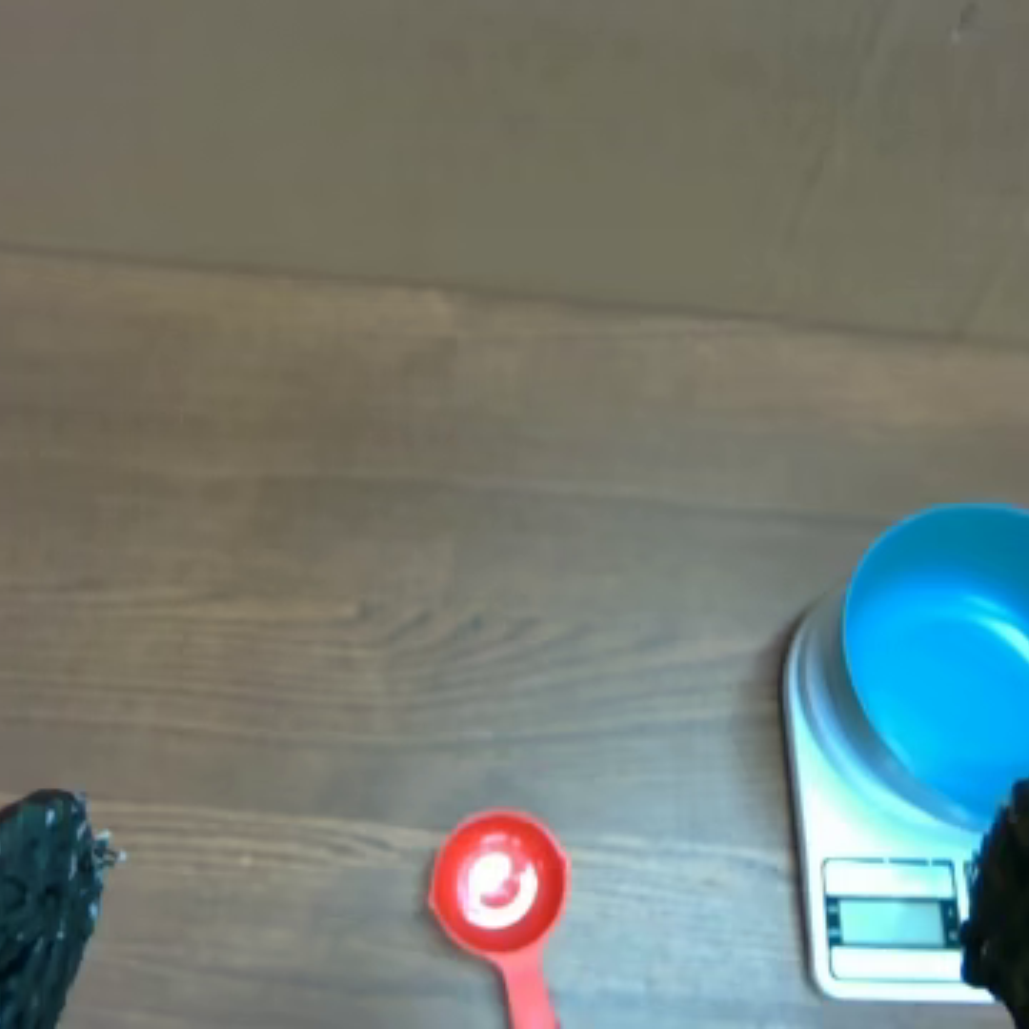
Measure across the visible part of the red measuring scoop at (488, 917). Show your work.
Real span ≈ 5.5 cm
Opposite edges: (436, 913), (553, 923)
Span in pixels = sqrt((553 - 436)^2 + (923 - 913)^2) = 117 px
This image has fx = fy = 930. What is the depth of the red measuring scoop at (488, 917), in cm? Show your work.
Distance from the camera = focal length * real span / span in pixels = 930 * 5.5 / 117 = 43.7 cm
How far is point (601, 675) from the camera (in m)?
0.53
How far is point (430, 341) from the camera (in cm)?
64.3
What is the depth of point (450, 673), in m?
0.52
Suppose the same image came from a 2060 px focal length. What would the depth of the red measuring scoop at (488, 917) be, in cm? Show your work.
Distance from the camera = focal length * real span / span in pixels = 2060 * 5.5 / 117 = 96.8 cm
